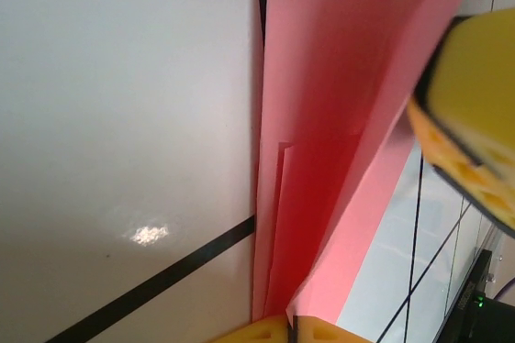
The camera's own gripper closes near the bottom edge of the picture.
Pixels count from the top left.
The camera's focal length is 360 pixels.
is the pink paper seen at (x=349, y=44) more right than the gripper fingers yes
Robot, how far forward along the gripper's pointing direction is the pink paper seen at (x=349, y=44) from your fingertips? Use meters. 0.011 meters
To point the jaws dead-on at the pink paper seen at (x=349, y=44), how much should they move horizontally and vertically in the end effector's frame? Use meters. right 0.011 meters and up 0.068 meters
